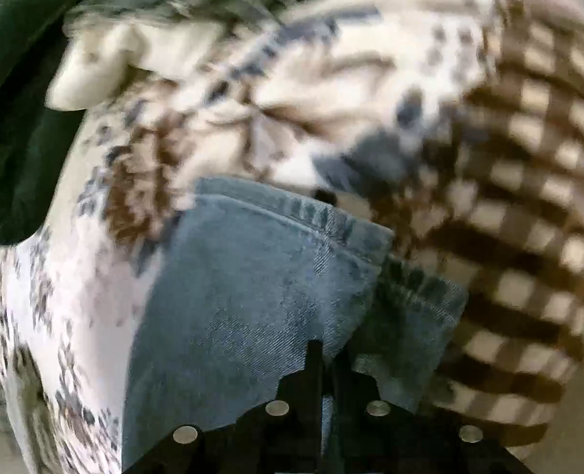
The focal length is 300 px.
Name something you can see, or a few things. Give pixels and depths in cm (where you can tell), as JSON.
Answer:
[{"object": "dark green cloth", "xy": [15, 114]}, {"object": "hems", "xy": [329, 225], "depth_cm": 13.5}, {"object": "blanket", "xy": [232, 90]}]

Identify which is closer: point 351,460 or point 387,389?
point 351,460

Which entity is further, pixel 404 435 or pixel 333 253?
pixel 333 253

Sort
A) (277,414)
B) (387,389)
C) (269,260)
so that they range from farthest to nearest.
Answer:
1. (269,260)
2. (387,389)
3. (277,414)

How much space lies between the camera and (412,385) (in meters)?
0.104

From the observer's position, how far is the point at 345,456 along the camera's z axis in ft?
0.185

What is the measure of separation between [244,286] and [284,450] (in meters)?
0.098

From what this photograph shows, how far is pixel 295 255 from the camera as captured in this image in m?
0.141

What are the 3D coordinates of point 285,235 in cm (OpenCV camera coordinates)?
(-0.3, -0.1, 14.7)

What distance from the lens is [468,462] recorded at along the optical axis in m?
0.043

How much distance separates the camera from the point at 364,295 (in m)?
0.119

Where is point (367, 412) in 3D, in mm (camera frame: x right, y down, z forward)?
(20, 47, 69)

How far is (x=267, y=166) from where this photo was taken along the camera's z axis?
185 millimetres

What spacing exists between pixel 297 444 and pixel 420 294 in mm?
79

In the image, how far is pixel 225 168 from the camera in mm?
204

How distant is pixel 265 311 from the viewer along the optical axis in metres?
0.141

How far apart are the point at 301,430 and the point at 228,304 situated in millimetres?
97

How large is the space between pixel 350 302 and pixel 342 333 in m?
0.014
